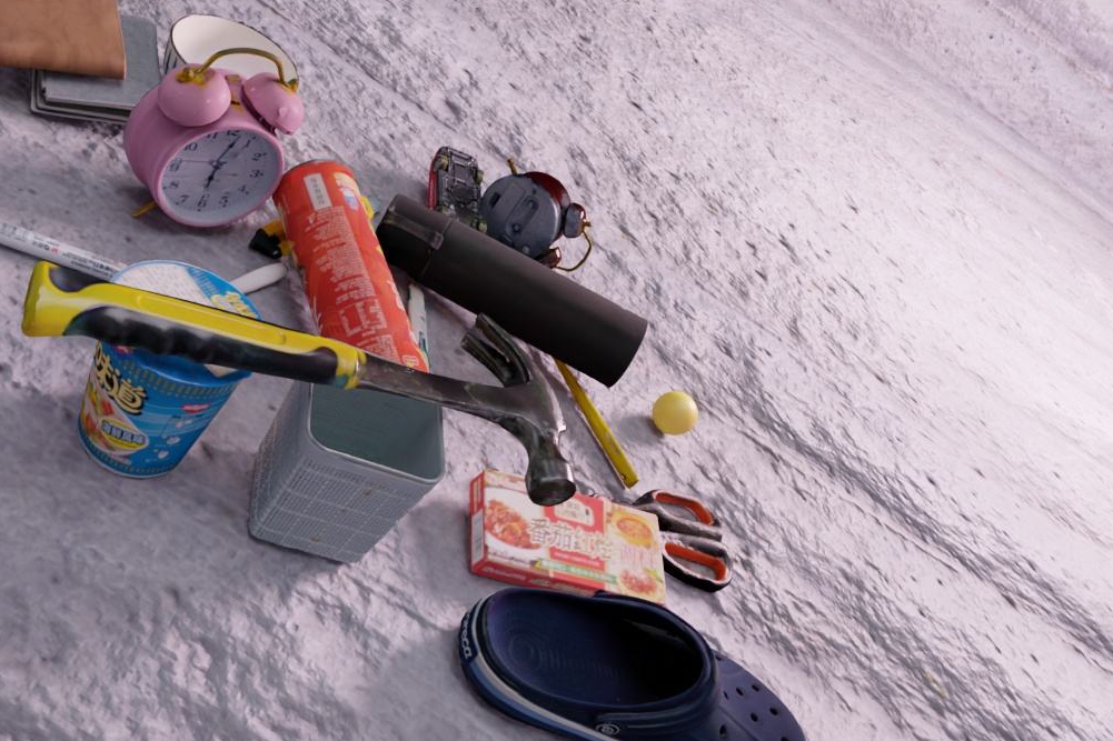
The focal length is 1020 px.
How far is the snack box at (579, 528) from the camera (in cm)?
74.7
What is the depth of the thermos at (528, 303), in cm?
87.2
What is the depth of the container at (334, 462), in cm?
64.2
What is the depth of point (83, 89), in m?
0.829
